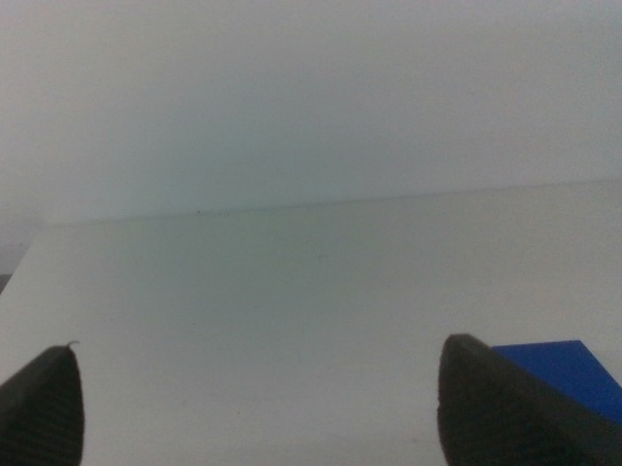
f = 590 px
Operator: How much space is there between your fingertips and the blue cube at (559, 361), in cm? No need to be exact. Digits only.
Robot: 25
